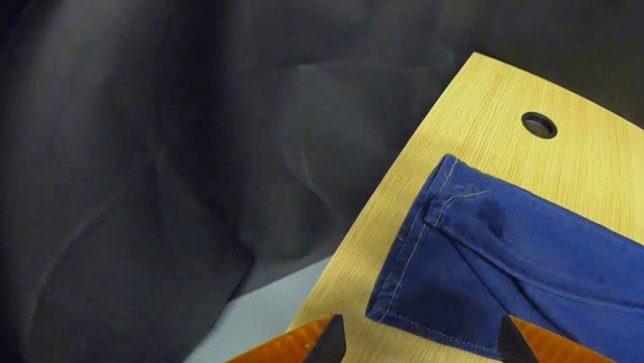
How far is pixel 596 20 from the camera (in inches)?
10.02

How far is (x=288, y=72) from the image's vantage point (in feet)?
2.065

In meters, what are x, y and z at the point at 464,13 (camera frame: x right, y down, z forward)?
(0.213, -0.337, 0.417)

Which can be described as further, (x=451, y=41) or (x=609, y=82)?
(x=451, y=41)

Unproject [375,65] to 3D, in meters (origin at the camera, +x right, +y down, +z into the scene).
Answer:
(0.097, -0.277, 0.602)

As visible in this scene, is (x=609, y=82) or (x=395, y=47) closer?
(x=609, y=82)

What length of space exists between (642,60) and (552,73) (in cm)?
17.8

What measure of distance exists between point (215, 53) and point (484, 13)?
0.499 meters

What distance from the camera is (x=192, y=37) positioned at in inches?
18.78

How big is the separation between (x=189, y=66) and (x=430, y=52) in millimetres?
469

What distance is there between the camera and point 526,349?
0.086 meters

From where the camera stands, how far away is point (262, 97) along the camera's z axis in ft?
2.178

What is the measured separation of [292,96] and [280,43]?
0.138 metres

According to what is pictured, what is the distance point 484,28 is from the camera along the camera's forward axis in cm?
42.0

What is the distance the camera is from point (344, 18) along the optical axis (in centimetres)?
53.0

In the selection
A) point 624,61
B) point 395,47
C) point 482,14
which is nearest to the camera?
point 624,61

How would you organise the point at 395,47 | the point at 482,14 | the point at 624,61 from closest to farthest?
the point at 624,61, the point at 482,14, the point at 395,47

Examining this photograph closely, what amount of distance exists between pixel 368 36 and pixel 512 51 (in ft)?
0.916

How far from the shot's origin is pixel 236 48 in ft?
1.863

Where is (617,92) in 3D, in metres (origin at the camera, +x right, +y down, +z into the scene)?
(0.477, -0.192, 0.321)

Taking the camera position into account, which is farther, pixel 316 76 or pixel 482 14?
pixel 316 76

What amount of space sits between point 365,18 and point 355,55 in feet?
0.308

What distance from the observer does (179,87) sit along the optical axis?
528mm
